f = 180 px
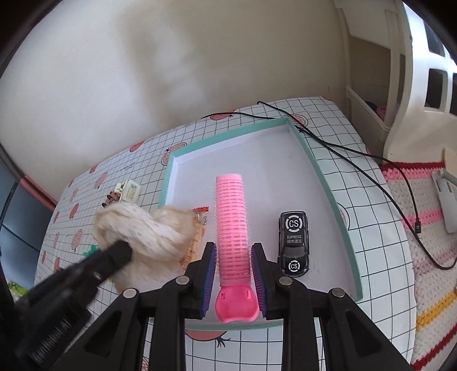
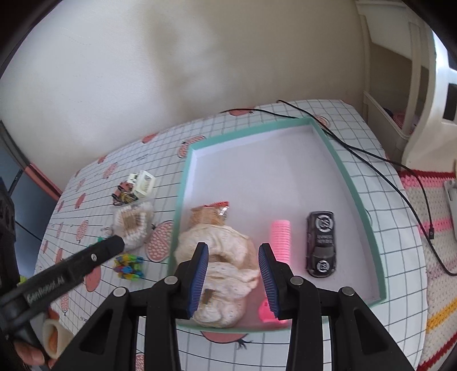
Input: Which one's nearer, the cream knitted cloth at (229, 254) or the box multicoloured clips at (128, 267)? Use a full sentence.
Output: In the depth comparison of the cream knitted cloth at (229, 254) and the box multicoloured clips at (128, 267), the closer one is the cream knitted cloth.
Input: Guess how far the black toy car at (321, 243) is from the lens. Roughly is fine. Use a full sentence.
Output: The range from the camera to the black toy car at (321, 243) is 0.15 m.
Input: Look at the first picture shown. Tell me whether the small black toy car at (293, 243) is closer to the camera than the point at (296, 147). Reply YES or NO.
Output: YES.
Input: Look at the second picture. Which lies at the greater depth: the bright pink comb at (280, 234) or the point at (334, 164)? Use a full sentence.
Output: Given the bright pink comb at (280, 234) and the point at (334, 164), the farther one from the lens is the point at (334, 164).
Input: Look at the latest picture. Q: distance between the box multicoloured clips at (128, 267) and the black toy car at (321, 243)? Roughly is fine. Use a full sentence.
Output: The distance from the box multicoloured clips at (128, 267) to the black toy car at (321, 243) is 0.24 m.
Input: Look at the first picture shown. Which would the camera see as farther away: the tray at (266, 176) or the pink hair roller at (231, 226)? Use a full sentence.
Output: Between the tray at (266, 176) and the pink hair roller at (231, 226), the one lying at greater depth is the tray.
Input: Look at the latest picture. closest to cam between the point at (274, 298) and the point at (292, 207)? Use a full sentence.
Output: Comparing how far the point at (274, 298) and the point at (292, 207) are from the camera, the nearer is the point at (274, 298).
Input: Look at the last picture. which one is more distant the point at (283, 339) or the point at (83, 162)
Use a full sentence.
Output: Out of the point at (283, 339) and the point at (83, 162), the one further from the camera is the point at (83, 162).
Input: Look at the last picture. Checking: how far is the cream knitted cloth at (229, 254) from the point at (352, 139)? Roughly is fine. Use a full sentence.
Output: The straight-line distance between the cream knitted cloth at (229, 254) and the point at (352, 139) is 0.27 m.
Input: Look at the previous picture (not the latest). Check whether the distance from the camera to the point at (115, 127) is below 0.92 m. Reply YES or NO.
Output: YES.
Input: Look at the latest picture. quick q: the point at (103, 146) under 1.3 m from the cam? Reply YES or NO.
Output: YES.
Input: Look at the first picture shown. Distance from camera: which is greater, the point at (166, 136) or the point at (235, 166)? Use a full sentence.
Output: Measured from the camera, the farther of the point at (166, 136) and the point at (235, 166) is the point at (166, 136).
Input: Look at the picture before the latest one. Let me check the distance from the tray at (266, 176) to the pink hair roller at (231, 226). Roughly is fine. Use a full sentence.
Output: A string stretched from the tray at (266, 176) to the pink hair roller at (231, 226) would measure 0.15 m.
